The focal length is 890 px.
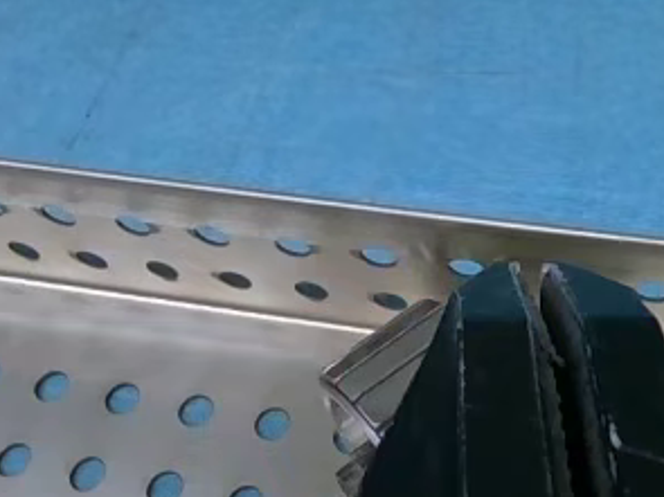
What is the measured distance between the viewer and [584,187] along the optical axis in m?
0.161

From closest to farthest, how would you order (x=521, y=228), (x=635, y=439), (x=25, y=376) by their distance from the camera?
(x=635, y=439)
(x=521, y=228)
(x=25, y=376)

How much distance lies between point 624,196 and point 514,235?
41 millimetres

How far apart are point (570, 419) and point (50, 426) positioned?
0.113 meters

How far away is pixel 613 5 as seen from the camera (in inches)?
7.29

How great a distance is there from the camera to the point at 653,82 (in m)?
0.172

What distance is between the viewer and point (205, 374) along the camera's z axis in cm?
16.1

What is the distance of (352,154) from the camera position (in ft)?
0.573

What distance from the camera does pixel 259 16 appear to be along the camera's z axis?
201 mm

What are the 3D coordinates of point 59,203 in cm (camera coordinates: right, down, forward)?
(-4.5, -0.8, 15.5)

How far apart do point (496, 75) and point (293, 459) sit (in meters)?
0.086

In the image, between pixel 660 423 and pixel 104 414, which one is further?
pixel 104 414

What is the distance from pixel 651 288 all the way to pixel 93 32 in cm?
14.0

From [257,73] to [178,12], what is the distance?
30 mm

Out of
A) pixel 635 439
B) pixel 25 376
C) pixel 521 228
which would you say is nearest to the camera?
pixel 635 439

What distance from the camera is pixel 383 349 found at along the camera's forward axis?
0.399 feet

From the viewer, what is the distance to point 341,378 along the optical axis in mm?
118

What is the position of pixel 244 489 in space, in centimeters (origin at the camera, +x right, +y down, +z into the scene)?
(-1.4, 3.9, 15.0)

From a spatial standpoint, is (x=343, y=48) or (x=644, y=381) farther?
(x=343, y=48)

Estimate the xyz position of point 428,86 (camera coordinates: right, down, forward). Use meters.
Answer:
(0.020, -0.033, 0.181)

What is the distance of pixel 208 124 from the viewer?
0.186 metres

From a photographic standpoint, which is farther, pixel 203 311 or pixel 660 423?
pixel 203 311
